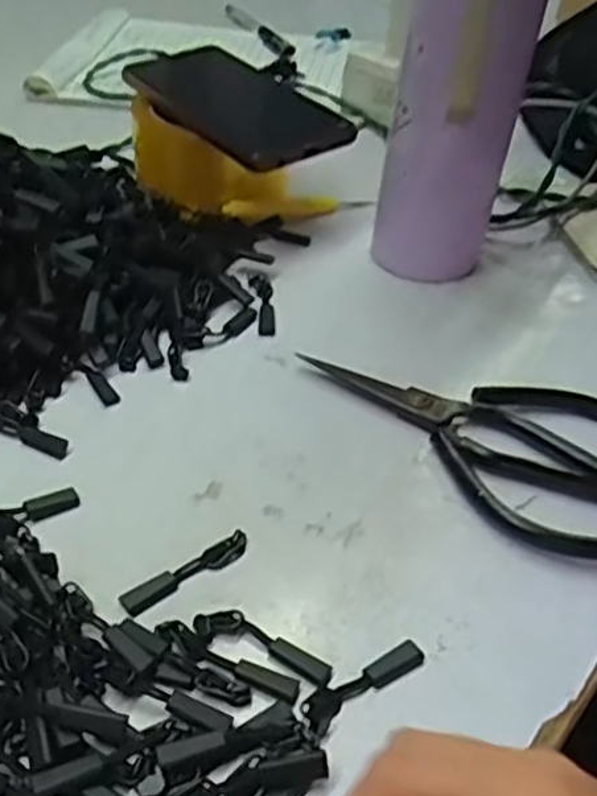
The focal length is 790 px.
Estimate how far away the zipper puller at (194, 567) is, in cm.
32.3
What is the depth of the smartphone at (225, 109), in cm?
49.9
